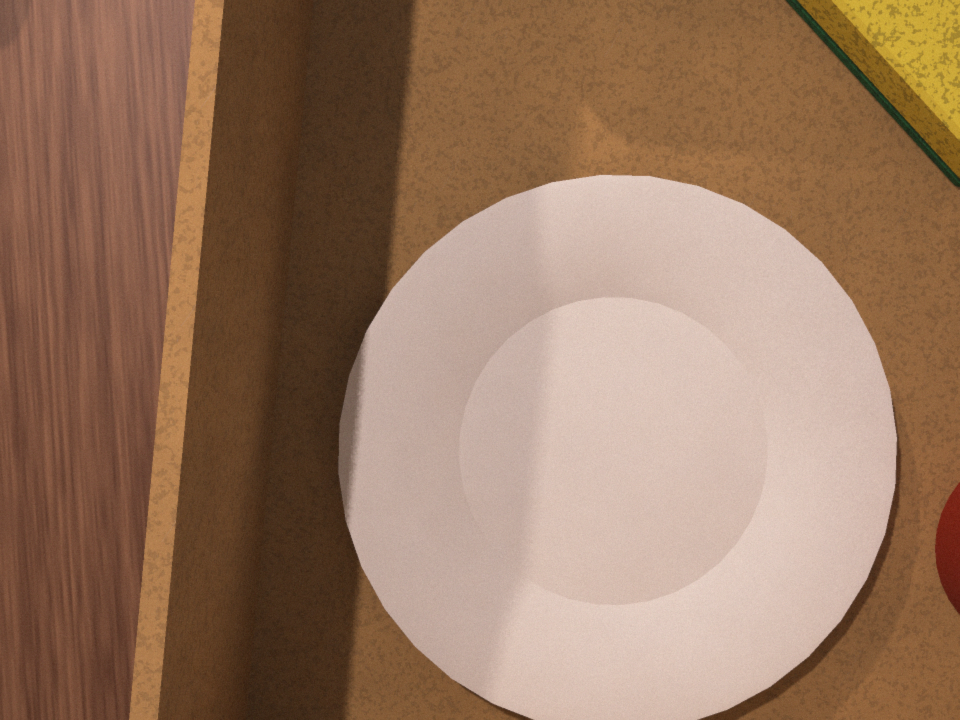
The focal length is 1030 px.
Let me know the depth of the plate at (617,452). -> From where the picture was taken, the plate at (617,452) is about 37.4 centimetres away.
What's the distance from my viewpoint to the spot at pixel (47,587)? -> From the look of it, the spot at pixel (47,587) is 38.3 centimetres from the camera.
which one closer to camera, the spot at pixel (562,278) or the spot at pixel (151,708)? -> Of the spot at pixel (562,278) and the spot at pixel (151,708), the camera is closer to the spot at pixel (151,708).
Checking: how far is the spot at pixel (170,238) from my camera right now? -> From the viewpoint of this photo, the spot at pixel (170,238) is 37.9 centimetres away.
